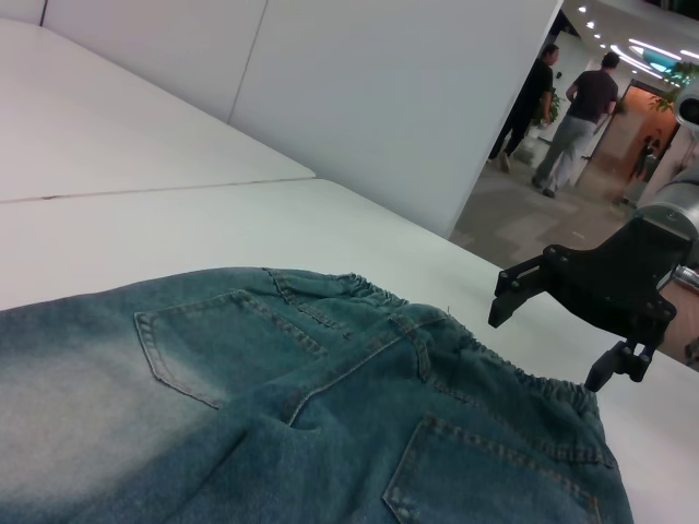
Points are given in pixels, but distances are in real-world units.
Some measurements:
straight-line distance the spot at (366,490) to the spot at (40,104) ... 63.0 centimeters
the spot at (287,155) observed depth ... 100.8 centimeters
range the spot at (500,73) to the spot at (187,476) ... 71.5 centimeters
